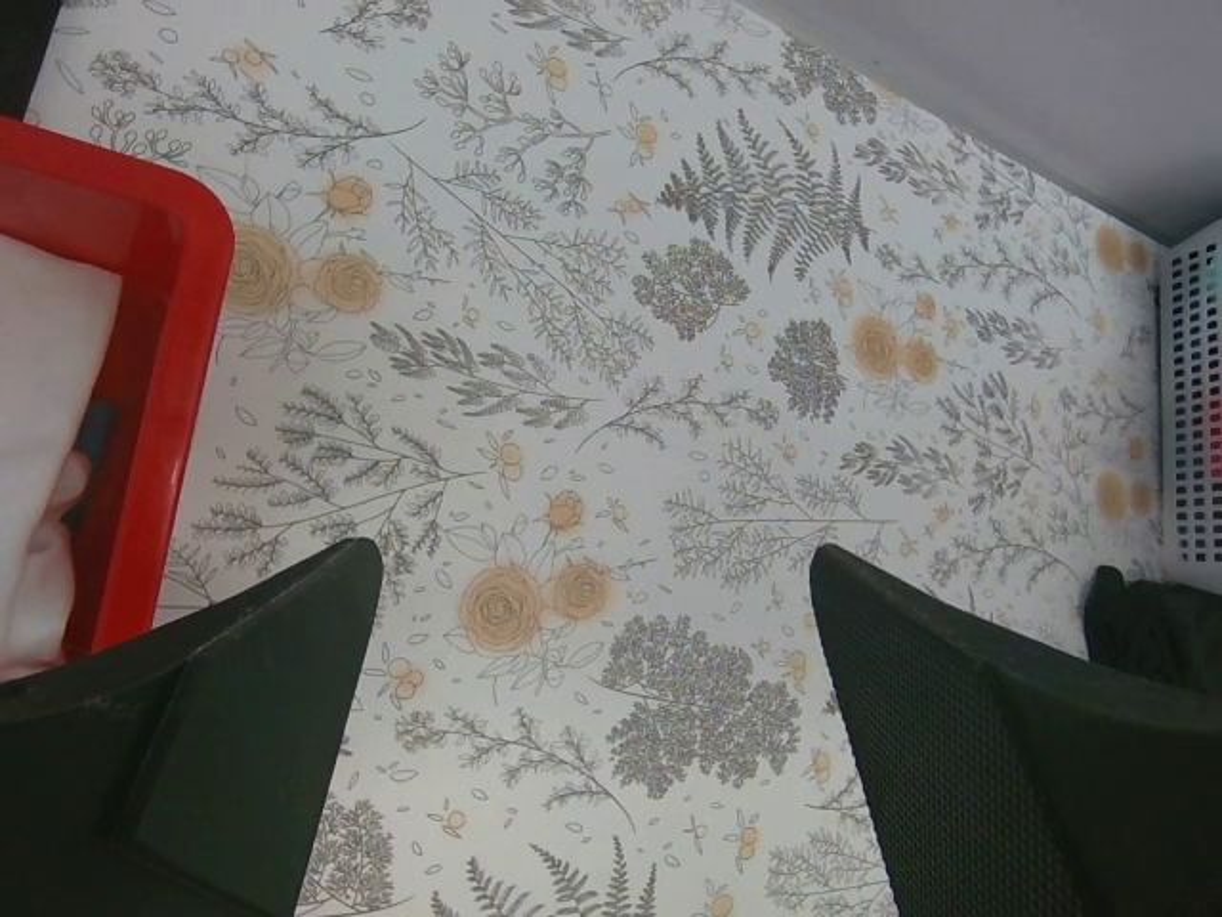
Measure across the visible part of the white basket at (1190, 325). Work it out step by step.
Physical size: about 27.5 cm
Edges: (1190, 239), (1190, 583)
Apparent size = 583 - 239 = 344 px
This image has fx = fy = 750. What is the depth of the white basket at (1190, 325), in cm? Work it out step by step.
Depth = focal length * physical size / apparent size = 750 * 27.5 / 344 = 60.0 cm
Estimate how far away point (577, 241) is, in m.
0.379
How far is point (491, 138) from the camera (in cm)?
36.3
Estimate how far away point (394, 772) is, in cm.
31.7
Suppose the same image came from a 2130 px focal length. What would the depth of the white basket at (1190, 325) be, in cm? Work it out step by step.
Depth = focal length * physical size / apparent size = 2130 * 27.5 / 344 = 170.3 cm
